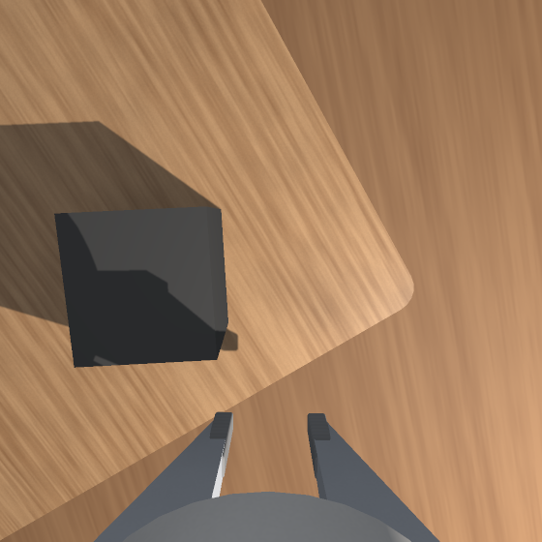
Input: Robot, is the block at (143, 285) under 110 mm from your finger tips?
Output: yes
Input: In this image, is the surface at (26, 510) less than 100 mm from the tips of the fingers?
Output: no
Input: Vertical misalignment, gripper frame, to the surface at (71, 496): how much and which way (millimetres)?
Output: 66 mm down
